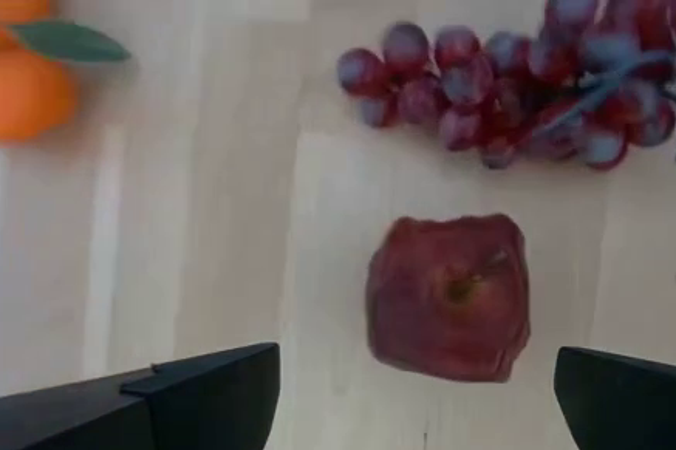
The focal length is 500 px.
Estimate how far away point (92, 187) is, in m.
0.233
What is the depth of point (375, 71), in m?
0.194
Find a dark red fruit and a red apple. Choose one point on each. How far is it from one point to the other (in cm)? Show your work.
Dark red fruit: pixel (362, 75), depth ~ 19.4 cm
Red apple: pixel (449, 277), depth ~ 15.4 cm
Offset in the image plane ~ 8.4 cm
Depth offset = 19.4 - 15.4 = 4.0 cm
Distance = sqrt(offset in the image plane**2 + depth offset**2) = sqrt(8.4**2 + 4.0**2) = 9.3 cm
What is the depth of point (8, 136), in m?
0.206
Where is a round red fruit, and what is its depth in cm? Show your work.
Position in the image: (404, 44)
Edges: (382, 49), (429, 49)
Size in pixels = 429 - 382 = 47 px
Actual size ~ 1.8 cm
Distance = focal length * actual size / size in pixels = 500 * 1.8 / 47 = 19.1 cm
